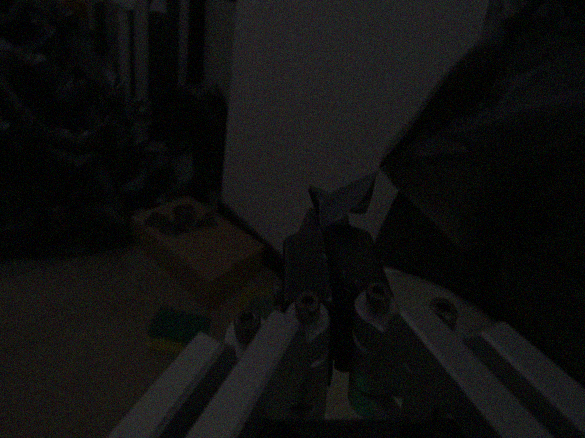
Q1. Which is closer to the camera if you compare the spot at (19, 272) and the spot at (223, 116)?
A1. spot at (19, 272)

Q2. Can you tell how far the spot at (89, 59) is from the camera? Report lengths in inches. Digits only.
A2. 37.3

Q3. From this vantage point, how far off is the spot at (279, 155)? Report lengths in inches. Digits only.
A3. 29.6

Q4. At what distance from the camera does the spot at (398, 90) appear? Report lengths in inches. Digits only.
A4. 20.4

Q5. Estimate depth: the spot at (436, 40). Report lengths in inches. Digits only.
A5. 18.3

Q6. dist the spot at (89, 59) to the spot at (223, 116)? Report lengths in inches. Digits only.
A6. 17.2

